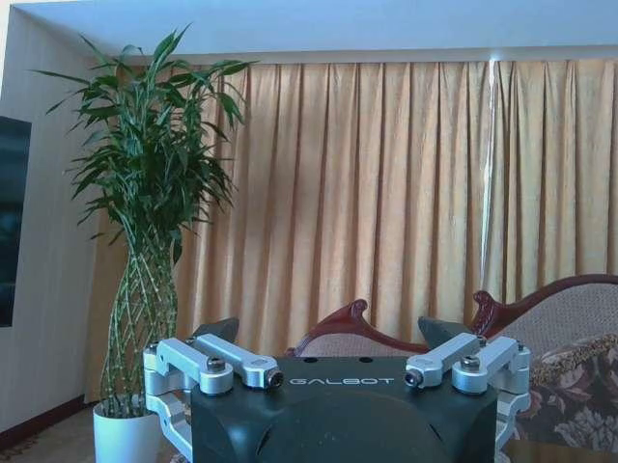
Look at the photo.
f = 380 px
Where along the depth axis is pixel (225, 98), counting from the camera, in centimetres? 205 cm.
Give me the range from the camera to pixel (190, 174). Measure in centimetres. 178 cm.
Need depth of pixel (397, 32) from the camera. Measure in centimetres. 201 cm.
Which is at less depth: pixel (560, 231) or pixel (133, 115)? Pixel (133, 115).
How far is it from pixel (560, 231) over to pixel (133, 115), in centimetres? 244 cm.
